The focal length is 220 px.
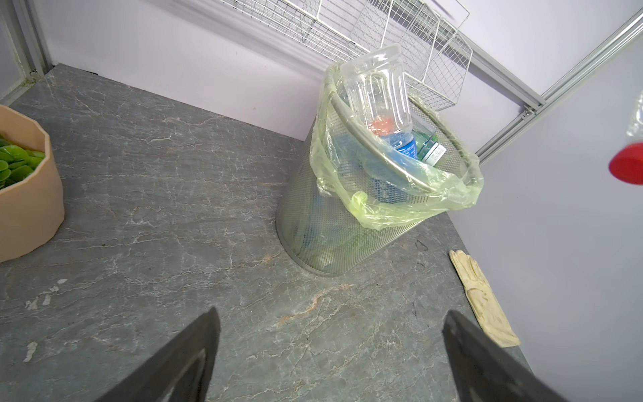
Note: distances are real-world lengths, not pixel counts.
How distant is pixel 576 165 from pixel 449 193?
684mm

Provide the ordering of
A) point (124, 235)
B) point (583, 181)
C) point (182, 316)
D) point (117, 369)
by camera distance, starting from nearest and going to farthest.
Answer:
point (117, 369) → point (182, 316) → point (124, 235) → point (583, 181)

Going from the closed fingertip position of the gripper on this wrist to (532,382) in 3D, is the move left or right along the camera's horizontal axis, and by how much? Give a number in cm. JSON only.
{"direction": "right", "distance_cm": 5.5}

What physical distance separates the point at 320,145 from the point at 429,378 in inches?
18.00

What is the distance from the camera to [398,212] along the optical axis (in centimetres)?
27.1

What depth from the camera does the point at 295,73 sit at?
1.803 ft

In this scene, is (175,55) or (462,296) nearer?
(175,55)

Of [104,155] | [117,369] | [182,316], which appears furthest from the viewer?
[104,155]

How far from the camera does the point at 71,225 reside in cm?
31.1

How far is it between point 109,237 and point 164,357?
0.36 meters

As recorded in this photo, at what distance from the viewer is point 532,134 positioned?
0.72 metres

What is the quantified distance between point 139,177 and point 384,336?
0.52 meters

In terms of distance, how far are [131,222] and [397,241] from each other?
0.57 m

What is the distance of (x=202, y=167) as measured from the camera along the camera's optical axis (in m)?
0.46

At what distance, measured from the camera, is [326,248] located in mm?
374

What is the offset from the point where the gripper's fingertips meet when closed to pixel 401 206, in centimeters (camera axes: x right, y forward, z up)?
(8.7, 16.4, 4.2)

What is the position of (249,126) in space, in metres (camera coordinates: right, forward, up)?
(-0.203, 0.605, 0.179)

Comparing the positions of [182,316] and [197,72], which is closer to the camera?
[182,316]

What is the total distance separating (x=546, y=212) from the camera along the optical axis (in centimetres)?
65.6

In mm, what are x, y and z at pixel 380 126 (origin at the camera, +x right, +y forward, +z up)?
(67, 278, 82)

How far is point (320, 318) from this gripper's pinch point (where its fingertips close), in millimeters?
339

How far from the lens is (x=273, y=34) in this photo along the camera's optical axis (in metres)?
0.49

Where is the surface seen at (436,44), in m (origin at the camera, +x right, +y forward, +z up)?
(0.263, 0.538, 0.342)

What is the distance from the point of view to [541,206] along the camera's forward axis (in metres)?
0.67

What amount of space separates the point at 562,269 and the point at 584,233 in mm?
101

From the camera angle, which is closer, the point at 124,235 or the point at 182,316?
the point at 182,316

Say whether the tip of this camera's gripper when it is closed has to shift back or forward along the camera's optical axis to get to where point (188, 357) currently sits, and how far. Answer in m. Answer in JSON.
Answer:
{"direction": "back", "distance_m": 0.017}
